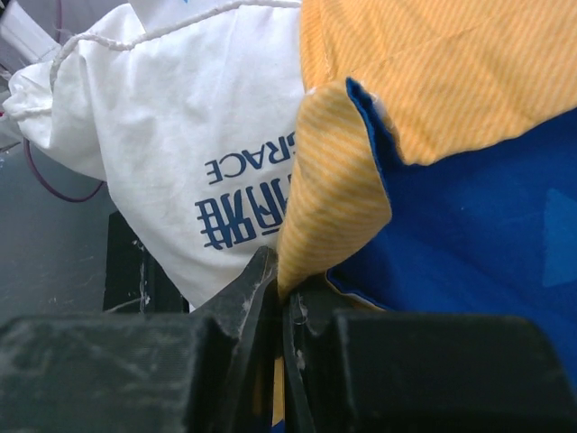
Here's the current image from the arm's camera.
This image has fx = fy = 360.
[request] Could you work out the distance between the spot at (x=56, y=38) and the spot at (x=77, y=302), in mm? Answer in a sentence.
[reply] In the real scene, the spot at (x=56, y=38) and the spot at (x=77, y=302) are separated by 399 millimetres, point to point.
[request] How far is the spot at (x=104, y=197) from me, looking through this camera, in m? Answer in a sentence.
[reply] The spot at (x=104, y=197) has a depth from the camera of 0.657 metres.
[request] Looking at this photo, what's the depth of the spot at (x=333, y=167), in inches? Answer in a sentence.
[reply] Looking through the camera, the spot at (x=333, y=167) is about 3.1 inches away.
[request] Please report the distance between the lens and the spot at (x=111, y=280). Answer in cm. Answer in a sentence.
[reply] The camera sees the spot at (x=111, y=280) at a depth of 54.0 centimetres.
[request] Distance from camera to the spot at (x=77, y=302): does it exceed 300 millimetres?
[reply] Yes
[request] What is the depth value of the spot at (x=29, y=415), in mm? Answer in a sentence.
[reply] The range from the camera to the spot at (x=29, y=415) is 29 millimetres.
